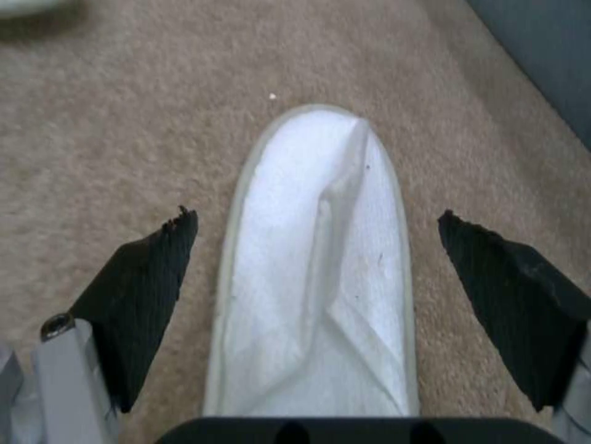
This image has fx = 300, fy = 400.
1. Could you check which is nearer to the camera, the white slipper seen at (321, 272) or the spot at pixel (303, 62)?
the white slipper seen at (321, 272)
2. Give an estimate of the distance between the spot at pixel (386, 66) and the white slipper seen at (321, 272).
about 27.6 cm
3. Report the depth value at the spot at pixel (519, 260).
about 8.6 cm
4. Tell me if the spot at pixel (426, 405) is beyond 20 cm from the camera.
no
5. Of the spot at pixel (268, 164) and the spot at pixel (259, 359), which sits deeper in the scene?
the spot at pixel (268, 164)
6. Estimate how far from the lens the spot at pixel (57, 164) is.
about 17.9 cm
